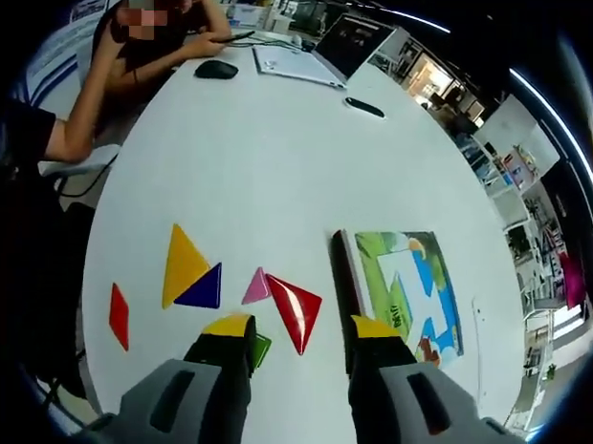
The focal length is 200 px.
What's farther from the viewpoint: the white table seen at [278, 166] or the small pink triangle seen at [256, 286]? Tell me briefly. I'd go with the white table.
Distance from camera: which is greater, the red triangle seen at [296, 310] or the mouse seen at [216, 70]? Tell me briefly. Looks like the mouse.
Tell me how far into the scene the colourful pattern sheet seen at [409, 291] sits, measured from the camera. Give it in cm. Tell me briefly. Looks like 19.6cm.
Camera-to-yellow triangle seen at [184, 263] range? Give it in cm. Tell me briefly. I'd say 16.2cm.
